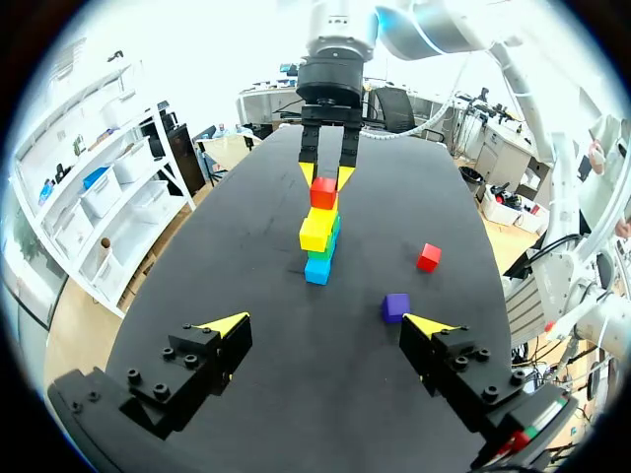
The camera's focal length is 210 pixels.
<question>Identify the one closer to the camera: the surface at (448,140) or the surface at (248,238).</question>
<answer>The surface at (248,238)</answer>
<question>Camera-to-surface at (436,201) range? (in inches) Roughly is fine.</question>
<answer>~17 inches</answer>
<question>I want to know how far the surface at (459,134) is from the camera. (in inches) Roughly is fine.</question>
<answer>~78 inches</answer>
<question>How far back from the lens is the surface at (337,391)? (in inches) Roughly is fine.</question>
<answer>~8 inches</answer>
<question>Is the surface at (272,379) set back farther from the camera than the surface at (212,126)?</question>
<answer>No</answer>
